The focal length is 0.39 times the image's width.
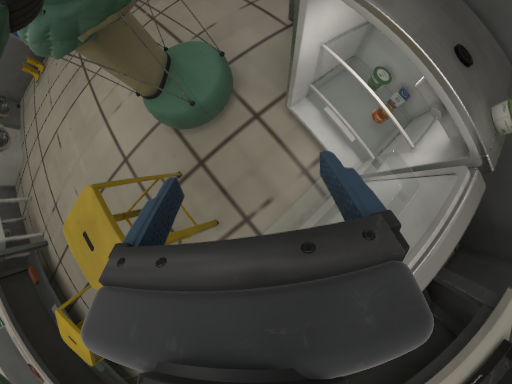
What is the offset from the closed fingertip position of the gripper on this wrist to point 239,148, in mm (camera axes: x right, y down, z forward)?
(-83, -223, 920)

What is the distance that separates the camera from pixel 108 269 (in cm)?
6.2

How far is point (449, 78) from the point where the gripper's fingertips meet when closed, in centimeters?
37.3

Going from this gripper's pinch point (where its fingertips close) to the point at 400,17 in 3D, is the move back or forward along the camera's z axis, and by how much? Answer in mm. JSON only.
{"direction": "forward", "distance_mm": 36}

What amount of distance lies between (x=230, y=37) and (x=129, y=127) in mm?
917

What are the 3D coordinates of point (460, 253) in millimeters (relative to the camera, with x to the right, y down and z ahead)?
(1505, 453, 880)

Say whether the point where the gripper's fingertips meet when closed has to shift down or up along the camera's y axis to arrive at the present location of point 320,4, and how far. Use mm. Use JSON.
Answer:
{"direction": "up", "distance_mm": 445}

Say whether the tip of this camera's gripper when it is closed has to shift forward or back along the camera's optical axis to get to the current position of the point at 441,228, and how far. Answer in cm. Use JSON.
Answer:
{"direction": "forward", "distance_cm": 5.3}

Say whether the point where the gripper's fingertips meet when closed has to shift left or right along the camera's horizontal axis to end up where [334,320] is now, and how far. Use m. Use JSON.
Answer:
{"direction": "right", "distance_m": 0.025}

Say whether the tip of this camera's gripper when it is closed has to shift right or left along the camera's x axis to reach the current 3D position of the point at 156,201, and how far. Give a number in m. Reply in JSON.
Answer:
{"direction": "left", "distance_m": 0.060}

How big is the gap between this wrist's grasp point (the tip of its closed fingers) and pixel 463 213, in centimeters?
33.0

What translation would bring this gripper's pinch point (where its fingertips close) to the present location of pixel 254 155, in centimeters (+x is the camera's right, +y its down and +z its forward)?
(-0.2, -18.2, 91.3)

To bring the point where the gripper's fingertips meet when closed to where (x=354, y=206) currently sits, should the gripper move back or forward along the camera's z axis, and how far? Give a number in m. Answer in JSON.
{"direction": "back", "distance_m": 0.062}

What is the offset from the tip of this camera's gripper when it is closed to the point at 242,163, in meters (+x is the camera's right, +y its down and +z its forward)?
(-0.066, -0.140, 0.920)

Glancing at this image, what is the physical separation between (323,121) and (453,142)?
70.2 centimetres

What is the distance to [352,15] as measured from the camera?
0.429 meters

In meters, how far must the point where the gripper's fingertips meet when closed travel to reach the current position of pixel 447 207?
0.306

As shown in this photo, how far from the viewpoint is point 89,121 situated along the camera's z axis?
118.1 centimetres

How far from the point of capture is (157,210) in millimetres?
116

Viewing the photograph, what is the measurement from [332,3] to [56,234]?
2.507 meters
